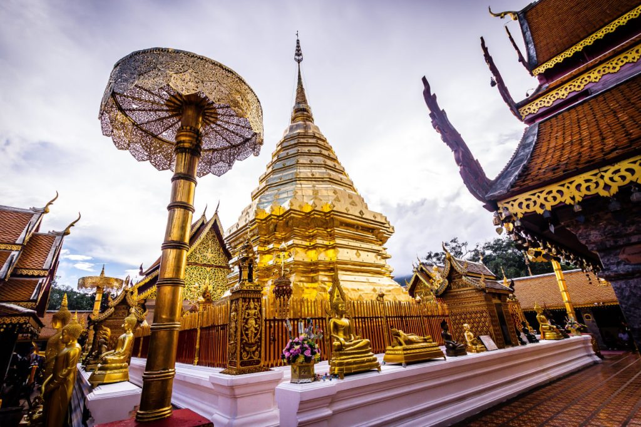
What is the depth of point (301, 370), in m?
3.150
